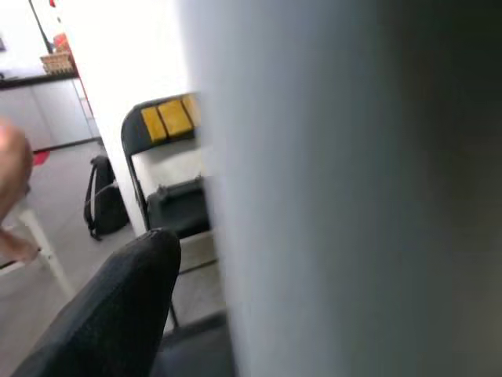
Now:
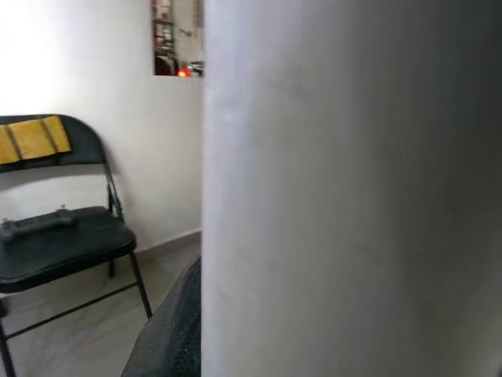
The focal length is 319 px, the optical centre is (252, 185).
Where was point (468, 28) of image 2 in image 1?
out of view
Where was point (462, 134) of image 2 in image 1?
out of view
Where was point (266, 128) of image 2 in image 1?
out of view
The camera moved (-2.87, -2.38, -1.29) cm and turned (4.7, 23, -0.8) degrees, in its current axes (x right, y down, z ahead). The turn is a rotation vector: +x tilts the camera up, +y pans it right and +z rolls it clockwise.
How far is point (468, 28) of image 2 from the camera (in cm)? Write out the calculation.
Match in image 1: out of view, so can't triangulate
Estimated depth ~ 4.2 cm
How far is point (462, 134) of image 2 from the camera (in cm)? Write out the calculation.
Match in image 1: out of view, so can't triangulate
Estimated depth ~ 4.5 cm
